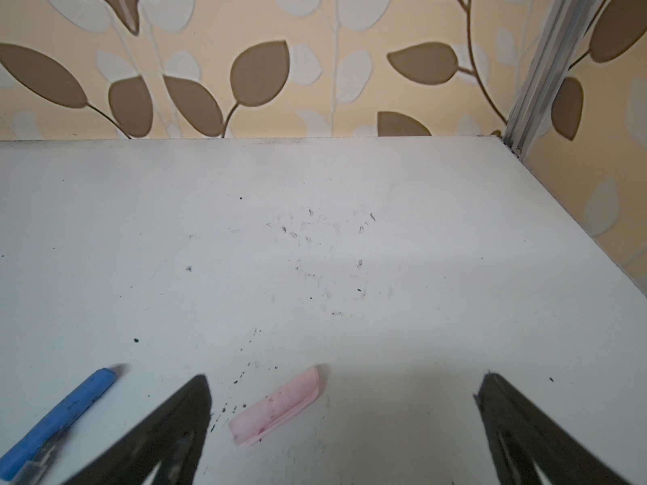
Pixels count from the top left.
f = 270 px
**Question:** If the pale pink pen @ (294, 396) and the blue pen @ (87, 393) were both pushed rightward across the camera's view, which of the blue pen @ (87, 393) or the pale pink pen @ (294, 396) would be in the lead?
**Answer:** the pale pink pen

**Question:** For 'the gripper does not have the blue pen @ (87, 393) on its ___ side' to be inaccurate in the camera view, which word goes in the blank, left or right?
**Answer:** left

